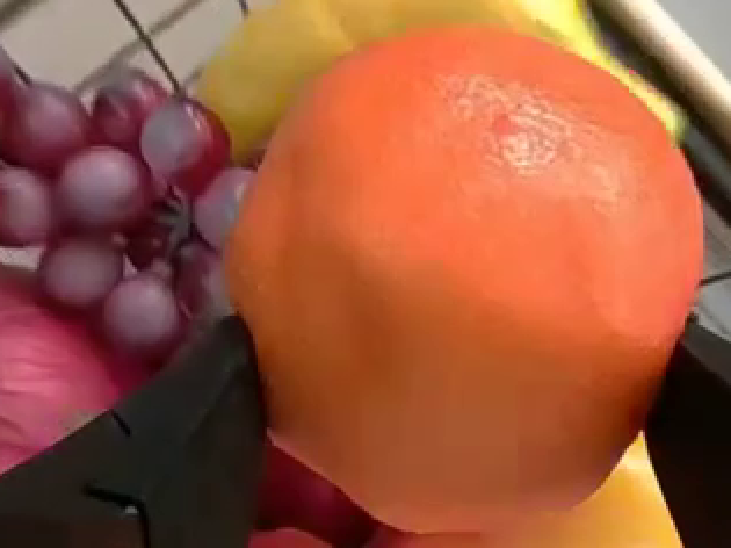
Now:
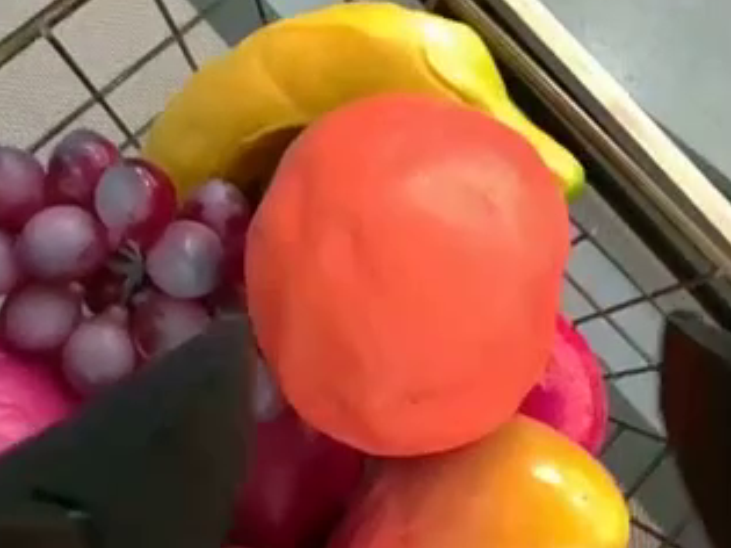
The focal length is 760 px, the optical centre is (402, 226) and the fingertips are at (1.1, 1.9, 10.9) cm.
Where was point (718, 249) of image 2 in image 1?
out of view
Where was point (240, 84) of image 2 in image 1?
[298, 22]
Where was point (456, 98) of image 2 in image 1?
[539, 34]
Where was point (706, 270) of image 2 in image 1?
out of view
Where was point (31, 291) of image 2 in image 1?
[70, 241]
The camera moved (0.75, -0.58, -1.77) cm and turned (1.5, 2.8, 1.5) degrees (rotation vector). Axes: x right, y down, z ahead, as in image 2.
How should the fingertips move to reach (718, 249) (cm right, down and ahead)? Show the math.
Match in image 1: out of view, so can't triangulate
Depth ≈ 30.8 cm
Right of the camera = (x - centre x) * depth / focal length = (718 - 402) * 30.8 / 760 = 12.8 cm
Down from the camera = (y - centre y) * depth / focal length = (249 - 226) * 30.8 / 760 = 0.9 cm
Offset = (right, down, depth) - fingertips = (12.8, 0.9, 30.8) - (1.1, 1.9, 10.9) = (11.7, -1.0, 19.9) cm
Would closing now pinch that exact spot? no
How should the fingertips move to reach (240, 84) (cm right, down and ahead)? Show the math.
Match in image 1: (298, 22)
Lens distortion: small
Corrected for the turn = (298, 22) rotated by (-1.5, -2.8, -1.5) degrees = (256, 45)
Parallax in y = 45 - 84 = -39 px
Pixels from centre = 45 - 226 = -181 px
Depth = (focal length * move down - pixels from centre * move ahead) / parallax = (760 * (-0.58) - (-181) * (-1.77)) / (-39) = (-440.8 - 320.37) / (-39) = -761.17 / (-39) = 19.5 cm
Right of the camera = (x - centre x) * depth / focal length = (240 - 402) * 19.5 / 760 = -4.2 cm
Down from the camera = (y - centre y) * depth / focal length = (84 - 226) * 19.5 / 760 = -3.6 cm
Offset = (right, down, depth) - fingertips = (-4.2, -3.6, 19.5) - (1.1, 1.9, 10.9) = (-5.3, -5.5, 8.6) cm
Would closing now pinch that exact spot? no
